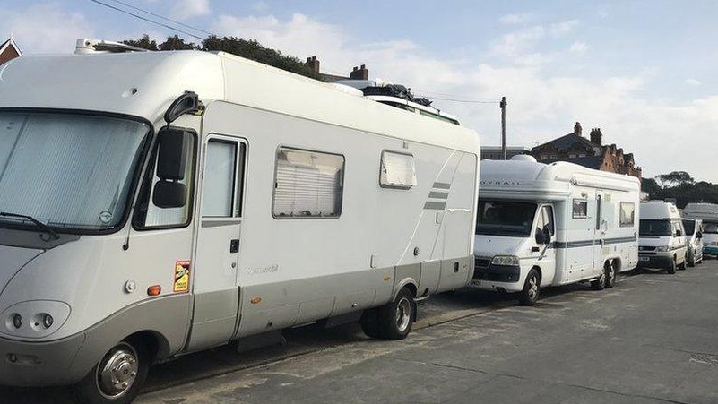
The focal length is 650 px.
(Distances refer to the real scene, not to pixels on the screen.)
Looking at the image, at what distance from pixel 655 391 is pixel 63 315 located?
5.89 m

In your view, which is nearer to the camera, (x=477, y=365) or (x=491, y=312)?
(x=477, y=365)

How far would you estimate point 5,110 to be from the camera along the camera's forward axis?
571 cm

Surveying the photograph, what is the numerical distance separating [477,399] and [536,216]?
7.76 metres

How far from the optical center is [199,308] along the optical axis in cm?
589

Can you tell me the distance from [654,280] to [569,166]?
8.22 meters

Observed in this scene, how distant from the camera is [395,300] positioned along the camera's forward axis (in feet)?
29.6

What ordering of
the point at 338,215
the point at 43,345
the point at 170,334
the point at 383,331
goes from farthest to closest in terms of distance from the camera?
1. the point at 383,331
2. the point at 338,215
3. the point at 170,334
4. the point at 43,345

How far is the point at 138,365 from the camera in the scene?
5697 millimetres

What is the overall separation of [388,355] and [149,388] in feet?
10.1

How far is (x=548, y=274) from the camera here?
45.7 ft

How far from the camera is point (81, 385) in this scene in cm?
526

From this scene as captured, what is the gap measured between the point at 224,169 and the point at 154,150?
0.87 meters

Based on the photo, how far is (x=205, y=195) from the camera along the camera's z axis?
5.94m

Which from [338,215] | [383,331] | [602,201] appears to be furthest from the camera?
[602,201]

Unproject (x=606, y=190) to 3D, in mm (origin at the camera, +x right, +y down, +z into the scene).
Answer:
(6376, -301, 16729)

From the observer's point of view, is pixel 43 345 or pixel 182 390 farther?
pixel 182 390

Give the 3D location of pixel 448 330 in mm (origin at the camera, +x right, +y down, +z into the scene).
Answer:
(1407, 2023, 10218)

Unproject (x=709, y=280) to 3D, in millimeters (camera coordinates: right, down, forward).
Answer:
(11245, 2529, 20773)

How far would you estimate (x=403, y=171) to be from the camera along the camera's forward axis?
29.0 feet

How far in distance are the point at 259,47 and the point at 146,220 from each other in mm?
29491

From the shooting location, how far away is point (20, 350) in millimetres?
4765

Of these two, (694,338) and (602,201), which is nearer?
(694,338)
